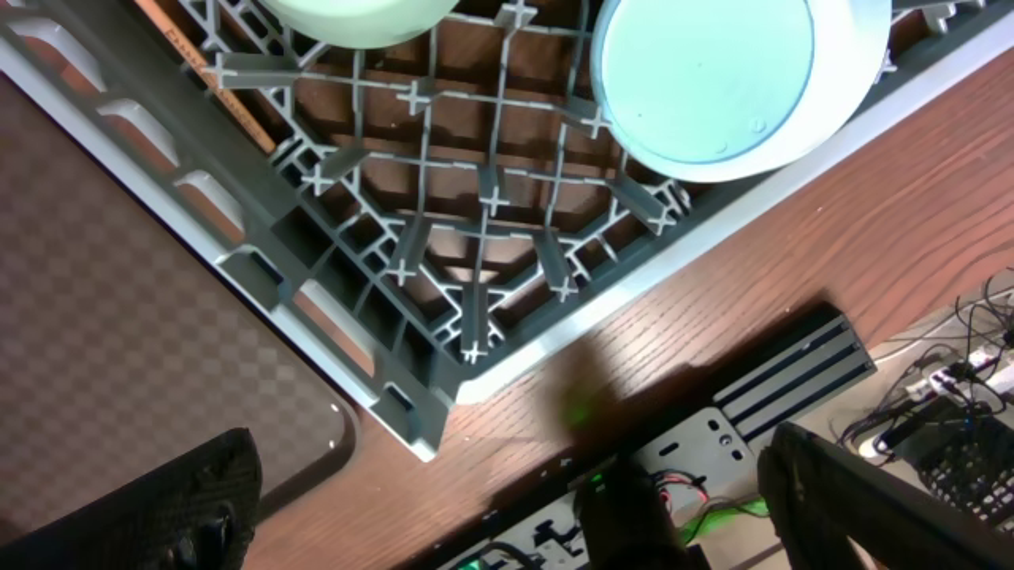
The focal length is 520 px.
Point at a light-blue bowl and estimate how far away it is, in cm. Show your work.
Location: (713, 79)
Endpoints: (593, 91), (867, 91)
Size in the image = 867 - 593 = 274 px
Real size: about 10.6 cm
Depth = focal length * real size / size in the image = 520 * 10.6 / 274 = 20.1 cm
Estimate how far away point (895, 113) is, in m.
0.275
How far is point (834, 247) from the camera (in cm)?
33.7
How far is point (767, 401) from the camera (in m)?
0.354
